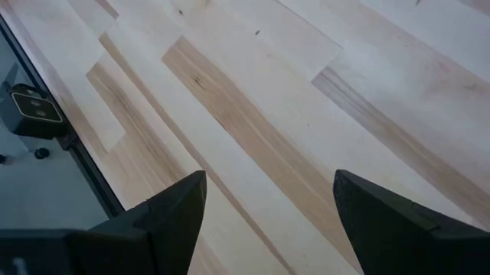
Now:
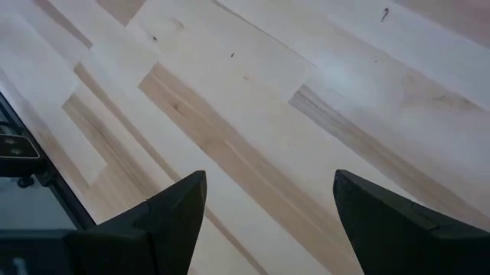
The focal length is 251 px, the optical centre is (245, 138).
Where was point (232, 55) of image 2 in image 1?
[257, 33]
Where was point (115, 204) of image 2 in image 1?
[131, 171]
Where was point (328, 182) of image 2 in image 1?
[345, 164]
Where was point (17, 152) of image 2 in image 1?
[42, 114]
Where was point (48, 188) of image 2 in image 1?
[68, 152]
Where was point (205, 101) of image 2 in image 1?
[227, 77]
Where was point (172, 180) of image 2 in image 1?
[187, 153]
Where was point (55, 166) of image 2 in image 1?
[76, 131]
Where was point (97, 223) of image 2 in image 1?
[112, 188]
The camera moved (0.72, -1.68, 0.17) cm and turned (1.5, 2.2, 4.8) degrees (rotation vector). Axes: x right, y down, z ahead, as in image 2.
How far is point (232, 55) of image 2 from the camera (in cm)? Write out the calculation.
Match in image 1: (257, 33)
Lens distortion: small
Without the rotation = (257, 33) rotated by (-1.5, -2.2, -4.8) degrees = (239, 40)
Shift in y = 40 - 55 = -15 px
Pixels from centre = 40 - 138 = -98 px
Depth = (focal length × move down - pixels from centre × move ahead) / shift = (251 × (-1.68) - (-98) × 0.17) / (-15) = (-421.68 - (-16.66)) / (-15) = -405.02 / (-15) = 27.0 cm
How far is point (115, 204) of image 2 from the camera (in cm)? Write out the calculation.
Match in image 1: (131, 171)
Lens distortion: small
Without the rotation = (131, 171) rotated by (-1.5, -2.2, -4.8) degrees = (122, 188)
Shift in y = 188 - 204 = -16 px
Pixels from centre = 188 - 138 = 50 px
Depth = (focal length × move down - pixels from centre × move ahead) / shift = (251 × (-1.68) - 50 × 0.17) / (-16) = (-421.68 - 8.5) / (-16) = -430.18 / (-16) = 26.9 cm
